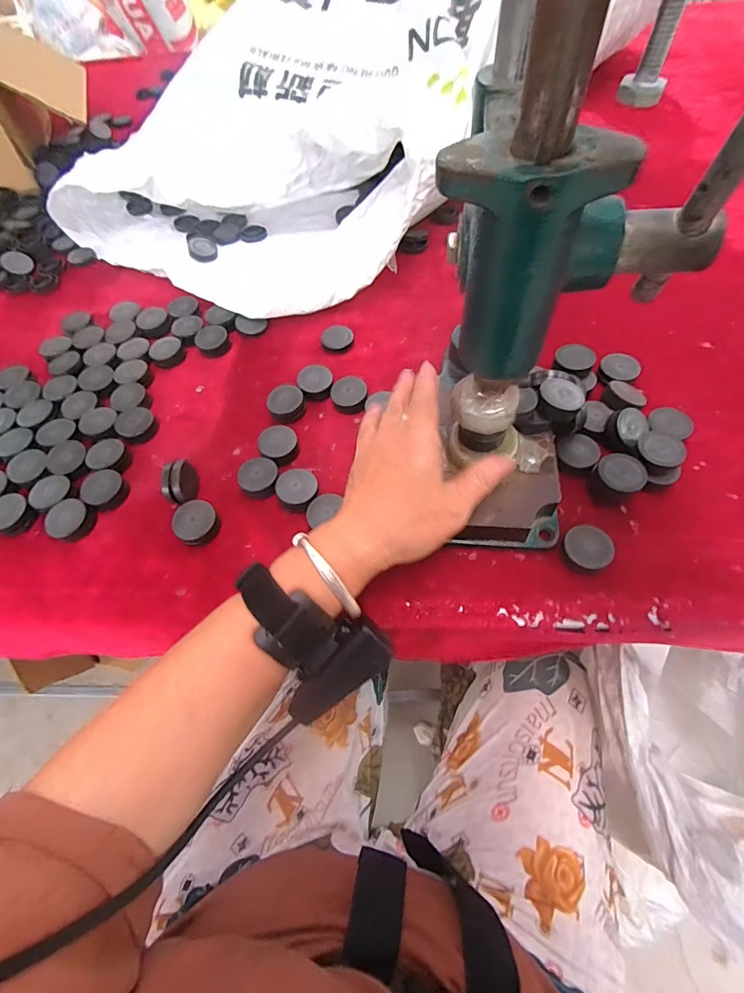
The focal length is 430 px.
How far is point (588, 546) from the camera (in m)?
0.300
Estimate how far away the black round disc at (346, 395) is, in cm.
39.1
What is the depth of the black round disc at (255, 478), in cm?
35.4
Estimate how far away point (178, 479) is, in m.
0.334
